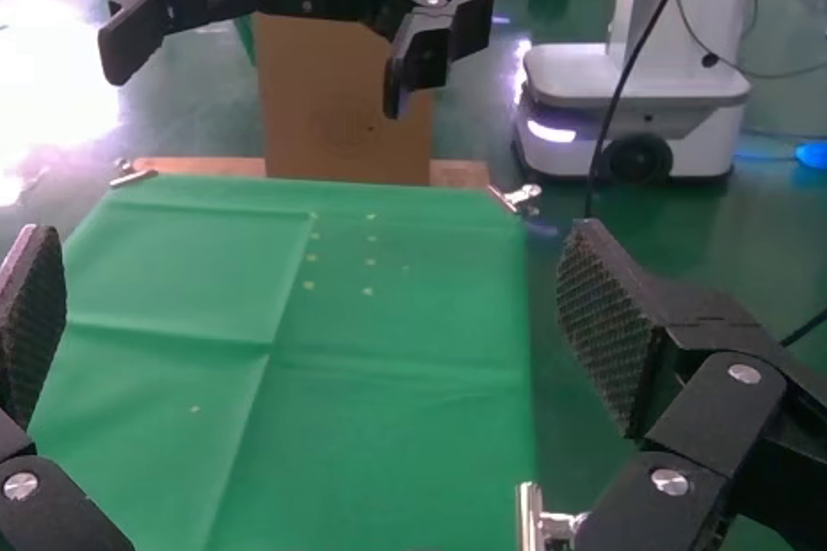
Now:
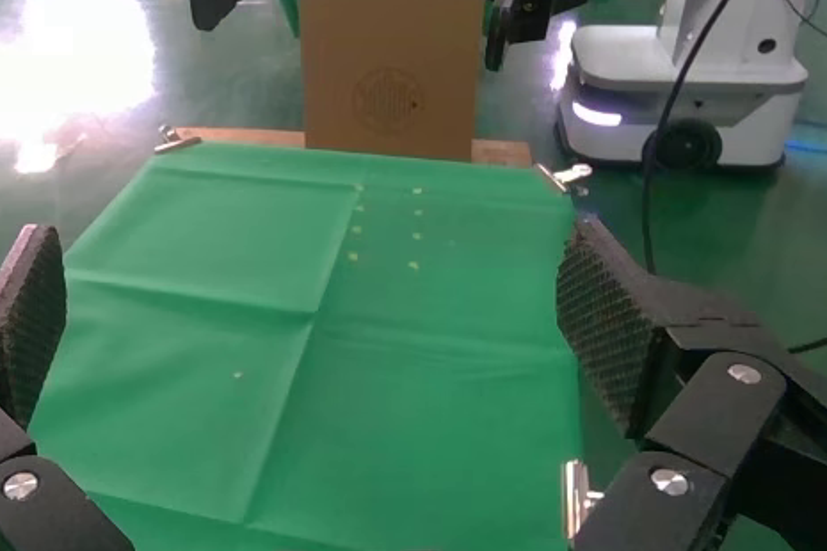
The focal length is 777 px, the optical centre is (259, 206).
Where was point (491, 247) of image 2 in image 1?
[445, 270]
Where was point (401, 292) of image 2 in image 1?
[356, 318]
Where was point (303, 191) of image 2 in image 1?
[259, 220]
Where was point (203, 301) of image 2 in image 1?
[161, 335]
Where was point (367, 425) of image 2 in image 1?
[324, 454]
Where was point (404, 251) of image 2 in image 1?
[360, 277]
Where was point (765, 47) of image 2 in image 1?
[709, 61]
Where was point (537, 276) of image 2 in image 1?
[490, 297]
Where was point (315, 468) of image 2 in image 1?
[273, 500]
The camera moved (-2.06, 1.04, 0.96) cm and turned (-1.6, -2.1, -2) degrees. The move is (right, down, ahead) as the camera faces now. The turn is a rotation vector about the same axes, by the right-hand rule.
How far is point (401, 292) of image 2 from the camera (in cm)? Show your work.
Same point in image 1: (356, 318)
Lens distortion: small
With the camera's turn undone = (356, 318) rotated by (1.6, 2.1, 2) degrees = (381, 300)
Disparity in x = 381 − 401 = -20 px
Pixels from centre = 381 − 259 = 122 px
Depth = (focal length × move right − pixels from centre × move ahead) ÷ disparity = (777 × (-2.06) − 122 × 0.96) ÷ (-20) = (-1600.62 − 117.12) ÷ (-20) = -1717.74 ÷ (-20) = 85.9 cm
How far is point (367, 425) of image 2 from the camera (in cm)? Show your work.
Same point in image 1: (324, 454)
Lens distortion: small
With the camera's turn undone = (324, 454) rotated by (1.6, 2.1, 2) degrees = (344, 434)
Disparity in x = 344 − 367 = -23 px
Pixels from centre = 344 − 259 = 85 px
Depth = (focal length × move right − pixels from centre × move ahead) ÷ disparity = (777 × (-2.06) − 85 × 0.96) ÷ (-23) = (-1600.62 − 81.6) ÷ (-23) = -1682.22 ÷ (-23) = 73.1 cm
